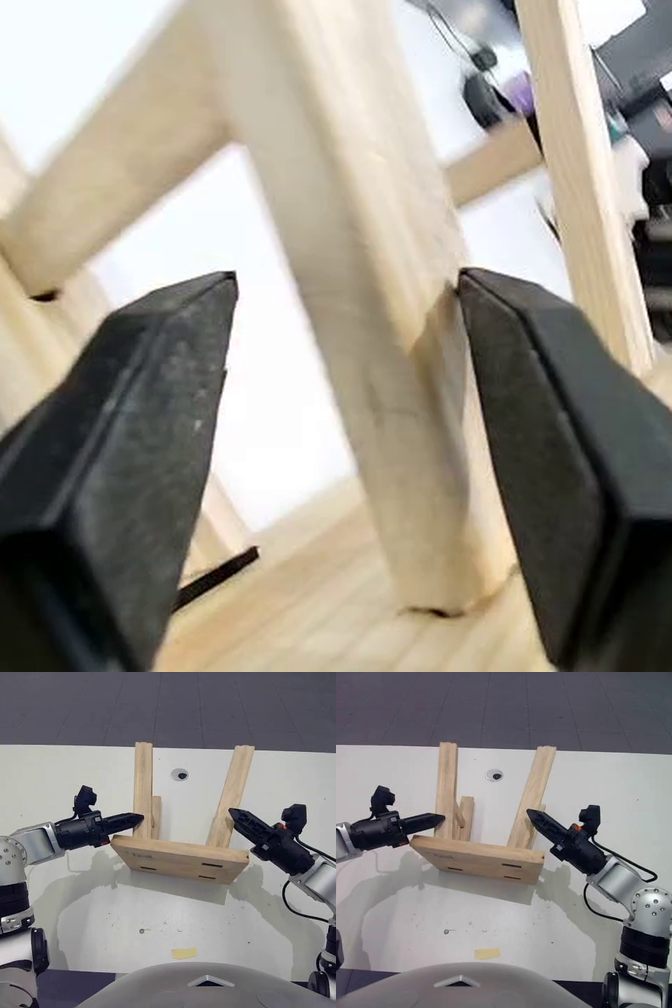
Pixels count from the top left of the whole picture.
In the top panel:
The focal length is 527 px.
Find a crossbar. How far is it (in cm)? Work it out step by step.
Location: (105, 182)
Endpoints: (82, 124), (164, 195)
Size in pixels = √((164 - 82)² + (195 - 124)²) = 108 px
Real size ≈ 2.7 cm
Depth = focal length × real size / size in pixels = 527 × 2.7 / 108 = 13.2 cm
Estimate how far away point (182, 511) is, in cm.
7.3
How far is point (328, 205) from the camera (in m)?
0.089
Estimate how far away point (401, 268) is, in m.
0.090
